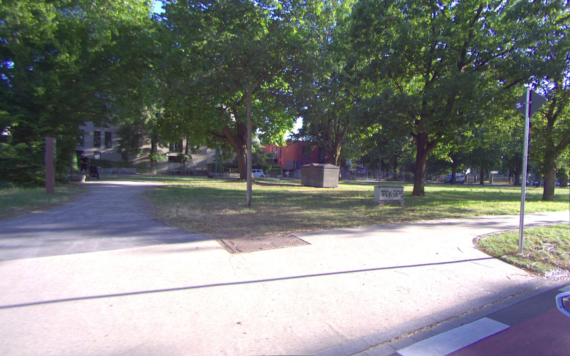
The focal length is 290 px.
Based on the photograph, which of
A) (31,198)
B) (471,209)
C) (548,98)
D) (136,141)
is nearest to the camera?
(31,198)

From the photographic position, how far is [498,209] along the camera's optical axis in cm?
1165

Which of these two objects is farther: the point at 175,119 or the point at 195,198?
the point at 175,119

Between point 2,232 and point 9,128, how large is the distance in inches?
412

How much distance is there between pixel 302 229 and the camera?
264 inches

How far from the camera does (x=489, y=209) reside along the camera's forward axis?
37.4ft

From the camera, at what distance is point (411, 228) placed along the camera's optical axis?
720cm

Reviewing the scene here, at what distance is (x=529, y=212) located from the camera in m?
11.4

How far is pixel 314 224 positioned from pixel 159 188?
25.6 ft

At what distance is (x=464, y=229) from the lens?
7.40m

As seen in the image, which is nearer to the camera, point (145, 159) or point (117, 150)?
point (117, 150)

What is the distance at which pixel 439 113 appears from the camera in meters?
13.8

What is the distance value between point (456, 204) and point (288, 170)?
52.3 m

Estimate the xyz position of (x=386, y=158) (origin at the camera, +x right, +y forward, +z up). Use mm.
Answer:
(22074, 65070, 4541)

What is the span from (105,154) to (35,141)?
34435 mm

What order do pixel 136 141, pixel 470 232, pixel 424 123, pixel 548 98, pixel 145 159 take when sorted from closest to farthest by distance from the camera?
pixel 470 232, pixel 424 123, pixel 548 98, pixel 136 141, pixel 145 159

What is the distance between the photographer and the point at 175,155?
46044mm

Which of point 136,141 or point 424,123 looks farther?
point 136,141

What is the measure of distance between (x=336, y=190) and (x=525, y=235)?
10.3 meters

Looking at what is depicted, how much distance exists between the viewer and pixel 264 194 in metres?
12.3

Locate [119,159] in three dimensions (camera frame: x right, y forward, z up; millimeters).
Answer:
(-22664, 39552, 2733)

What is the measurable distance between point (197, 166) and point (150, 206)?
44745 millimetres

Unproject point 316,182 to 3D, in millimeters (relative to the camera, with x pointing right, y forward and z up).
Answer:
(2121, 21112, -120)
